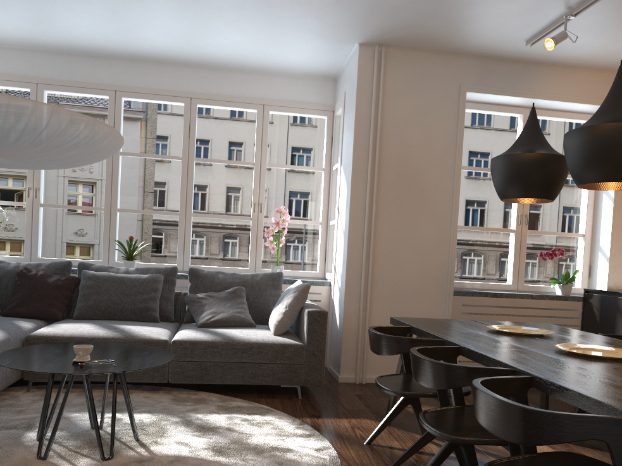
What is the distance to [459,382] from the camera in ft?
6.63

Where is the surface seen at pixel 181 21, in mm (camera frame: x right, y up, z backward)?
(-1001, 1624, -4457)

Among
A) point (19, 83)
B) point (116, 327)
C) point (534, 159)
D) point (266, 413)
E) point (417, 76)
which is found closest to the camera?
point (534, 159)

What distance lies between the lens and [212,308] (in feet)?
14.6

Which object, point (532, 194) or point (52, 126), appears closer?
point (52, 126)

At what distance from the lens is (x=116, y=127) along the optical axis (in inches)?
209

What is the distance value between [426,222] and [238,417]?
2313mm

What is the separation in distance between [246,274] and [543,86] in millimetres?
3029

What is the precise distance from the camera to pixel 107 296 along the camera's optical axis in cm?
443

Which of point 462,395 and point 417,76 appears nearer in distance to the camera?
point 462,395

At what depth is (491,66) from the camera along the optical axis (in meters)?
4.87

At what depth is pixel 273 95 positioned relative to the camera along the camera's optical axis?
18.2 feet

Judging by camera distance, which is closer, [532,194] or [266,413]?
[532,194]

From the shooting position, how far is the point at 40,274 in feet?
14.7

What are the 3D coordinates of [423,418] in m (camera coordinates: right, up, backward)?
(0.47, -0.77, -2.28)

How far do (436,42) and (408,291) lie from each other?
2017mm

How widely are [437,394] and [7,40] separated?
4.77 m

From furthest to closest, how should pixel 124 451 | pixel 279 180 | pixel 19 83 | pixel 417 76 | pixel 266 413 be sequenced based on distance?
1. pixel 279 180
2. pixel 19 83
3. pixel 417 76
4. pixel 266 413
5. pixel 124 451

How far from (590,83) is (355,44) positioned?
2.10 meters

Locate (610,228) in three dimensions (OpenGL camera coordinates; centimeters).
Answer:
(266, 4, -499)

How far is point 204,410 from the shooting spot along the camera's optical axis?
11.5 feet

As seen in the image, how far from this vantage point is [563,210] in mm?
49628

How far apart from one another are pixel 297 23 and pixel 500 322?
265cm
